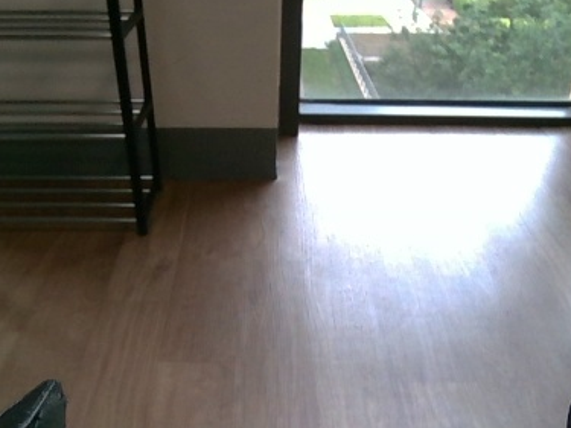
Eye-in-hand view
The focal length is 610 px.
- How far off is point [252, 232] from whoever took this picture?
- 47.1 in
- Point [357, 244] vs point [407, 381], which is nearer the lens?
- Point [407, 381]
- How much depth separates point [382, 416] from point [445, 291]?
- 10.0 in
